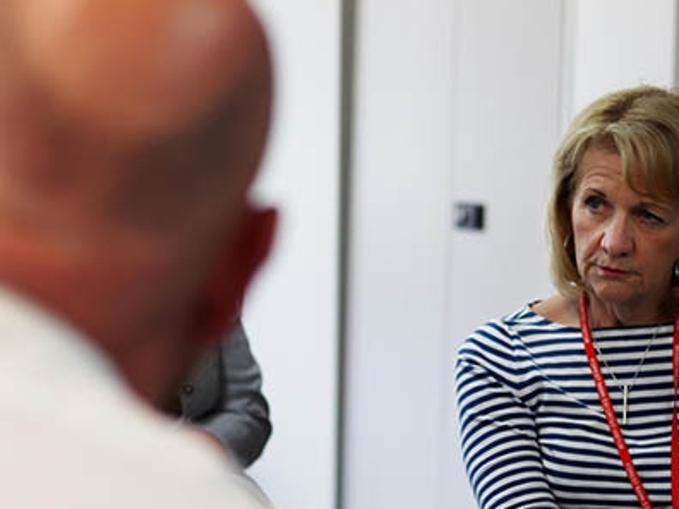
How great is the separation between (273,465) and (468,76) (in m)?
1.56

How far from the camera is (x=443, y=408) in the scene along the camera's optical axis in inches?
181

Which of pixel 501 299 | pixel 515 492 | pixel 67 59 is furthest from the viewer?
pixel 501 299

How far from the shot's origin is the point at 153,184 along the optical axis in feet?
1.38

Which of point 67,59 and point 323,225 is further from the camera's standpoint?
point 323,225

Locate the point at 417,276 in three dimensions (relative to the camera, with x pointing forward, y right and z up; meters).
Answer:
(4.65, 0.25, -0.07)

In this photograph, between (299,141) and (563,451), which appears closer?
(563,451)

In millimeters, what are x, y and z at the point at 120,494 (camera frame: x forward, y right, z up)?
(414, -62, -68)

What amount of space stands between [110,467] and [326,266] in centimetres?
443

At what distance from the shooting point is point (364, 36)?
4.83m

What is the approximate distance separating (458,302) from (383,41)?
905mm

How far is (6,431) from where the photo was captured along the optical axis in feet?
1.36

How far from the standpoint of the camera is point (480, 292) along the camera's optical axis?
443 cm

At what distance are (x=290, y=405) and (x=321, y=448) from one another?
0.19 metres

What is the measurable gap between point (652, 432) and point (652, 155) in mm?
402

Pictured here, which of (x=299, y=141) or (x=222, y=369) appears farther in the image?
(x=299, y=141)

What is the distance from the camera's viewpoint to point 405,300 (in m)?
4.70

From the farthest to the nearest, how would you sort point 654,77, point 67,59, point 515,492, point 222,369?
point 654,77 → point 222,369 → point 515,492 → point 67,59

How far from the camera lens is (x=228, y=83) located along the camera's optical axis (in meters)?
0.43

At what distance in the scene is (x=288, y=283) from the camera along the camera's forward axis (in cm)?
497

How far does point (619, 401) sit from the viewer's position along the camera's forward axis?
6.94 feet

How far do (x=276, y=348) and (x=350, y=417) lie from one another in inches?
14.1

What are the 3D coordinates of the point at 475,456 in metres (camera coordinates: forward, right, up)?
(2.12, 0.20, -0.29)
